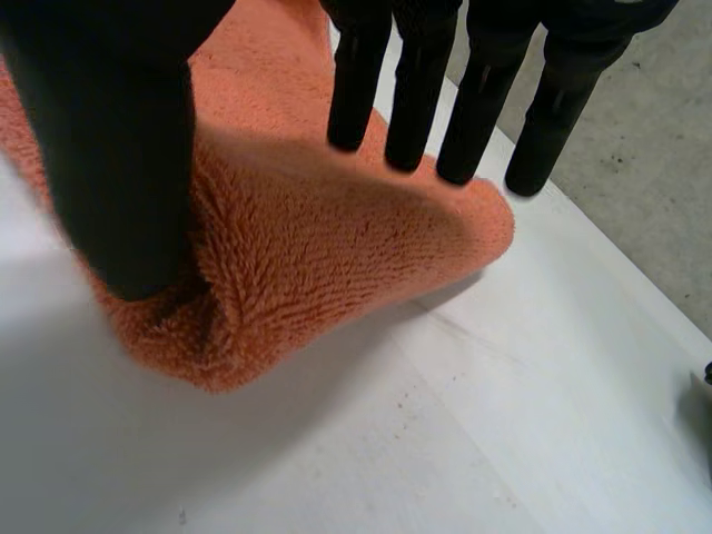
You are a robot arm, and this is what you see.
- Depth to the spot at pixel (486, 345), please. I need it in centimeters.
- 21.5 cm
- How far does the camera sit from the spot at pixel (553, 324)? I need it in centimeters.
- 27.7 cm
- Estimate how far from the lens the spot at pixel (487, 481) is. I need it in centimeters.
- 15.8 cm
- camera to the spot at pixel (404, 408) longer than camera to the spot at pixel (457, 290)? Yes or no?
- no
